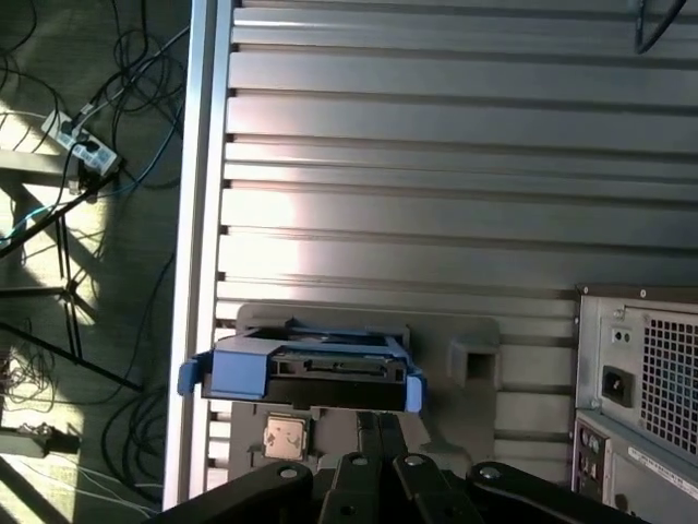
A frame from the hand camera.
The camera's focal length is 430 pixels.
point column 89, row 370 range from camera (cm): 122.1
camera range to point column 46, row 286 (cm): 121.3
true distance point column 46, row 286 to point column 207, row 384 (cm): 127.7
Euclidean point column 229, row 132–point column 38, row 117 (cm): 120.0
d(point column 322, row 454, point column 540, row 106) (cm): 34.5
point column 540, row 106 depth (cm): 36.4
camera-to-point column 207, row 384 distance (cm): 21.1
